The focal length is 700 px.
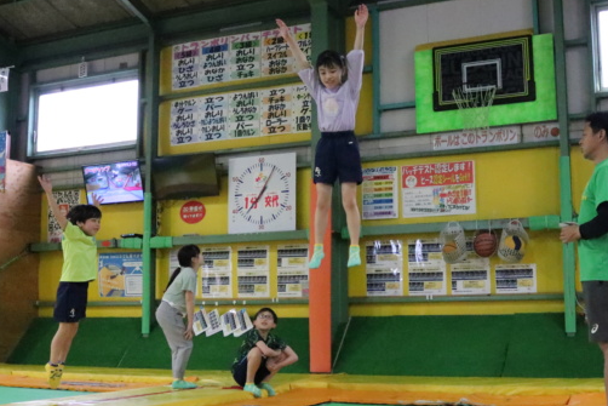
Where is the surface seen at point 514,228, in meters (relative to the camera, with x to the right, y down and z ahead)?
(2.07, 0.25, 6.75)

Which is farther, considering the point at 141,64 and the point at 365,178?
the point at 141,64

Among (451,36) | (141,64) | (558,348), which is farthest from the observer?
(141,64)

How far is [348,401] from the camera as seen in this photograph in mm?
5426

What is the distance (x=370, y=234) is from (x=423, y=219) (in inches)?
23.5

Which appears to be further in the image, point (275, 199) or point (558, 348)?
point (275, 199)

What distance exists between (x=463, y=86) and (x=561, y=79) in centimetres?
101

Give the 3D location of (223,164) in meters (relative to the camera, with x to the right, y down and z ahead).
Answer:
(-0.97, -0.47, 8.53)

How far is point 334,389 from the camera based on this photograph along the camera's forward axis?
5.92 metres

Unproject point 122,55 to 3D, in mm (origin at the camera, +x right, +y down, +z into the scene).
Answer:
(-2384, -1953, 9447)

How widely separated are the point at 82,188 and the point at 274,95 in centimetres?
304

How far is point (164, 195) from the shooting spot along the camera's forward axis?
8709mm

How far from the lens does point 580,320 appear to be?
21.6 feet

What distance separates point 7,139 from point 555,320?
7.07 metres

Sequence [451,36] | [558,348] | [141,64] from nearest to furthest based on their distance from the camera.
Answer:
[558,348]
[451,36]
[141,64]

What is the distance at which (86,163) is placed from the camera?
9559 millimetres

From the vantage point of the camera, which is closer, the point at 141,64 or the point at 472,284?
the point at 472,284

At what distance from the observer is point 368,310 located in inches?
299

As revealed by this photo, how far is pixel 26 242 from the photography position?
31.9 feet

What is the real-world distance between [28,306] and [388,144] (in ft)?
17.8

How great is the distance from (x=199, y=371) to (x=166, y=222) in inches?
84.5

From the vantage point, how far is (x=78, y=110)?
9.81 m

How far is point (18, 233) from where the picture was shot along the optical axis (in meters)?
9.64
